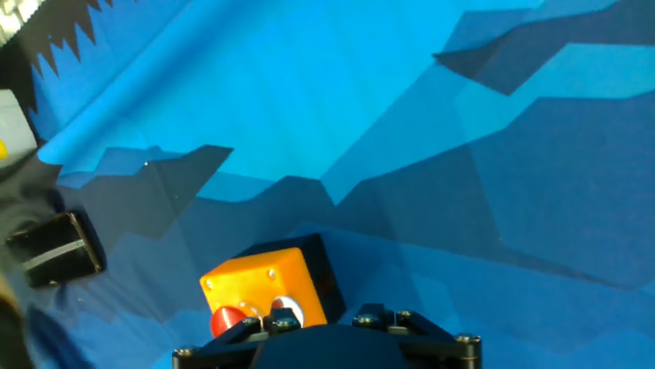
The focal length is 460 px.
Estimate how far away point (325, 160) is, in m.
0.35
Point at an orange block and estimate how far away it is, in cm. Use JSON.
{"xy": [268, 289], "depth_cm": 32.9}
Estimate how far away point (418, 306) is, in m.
0.35
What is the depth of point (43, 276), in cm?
57.5
